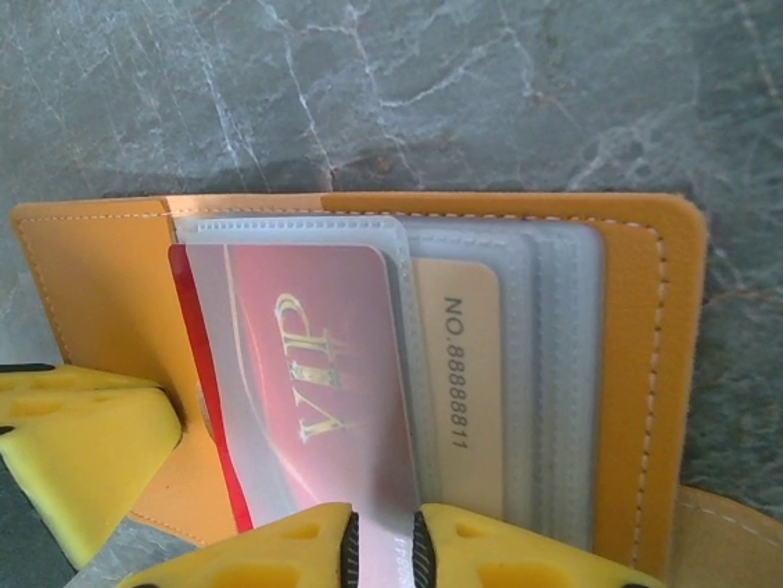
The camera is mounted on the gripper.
If your gaze crosses the photo side to side and lands on the gold card at (x=463, y=395) earlier than the red card at (x=313, y=354), which edge is it heading toward, left or right? Answer in JSON. Answer: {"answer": "left"}
Reading across the image the way English is read, which one comes later, the red card at (x=313, y=354) or the gold card at (x=463, y=395)? Answer in JSON. Answer: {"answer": "the gold card"}
